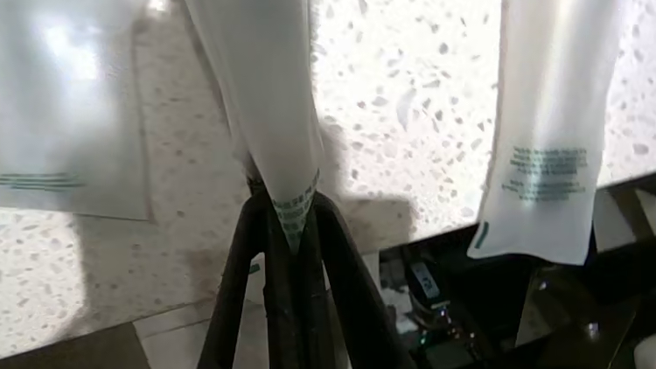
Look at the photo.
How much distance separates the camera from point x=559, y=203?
19.9 centimetres

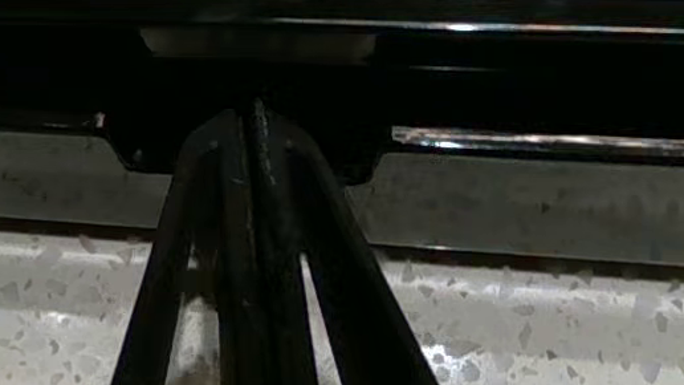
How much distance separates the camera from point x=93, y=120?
13.8 centimetres

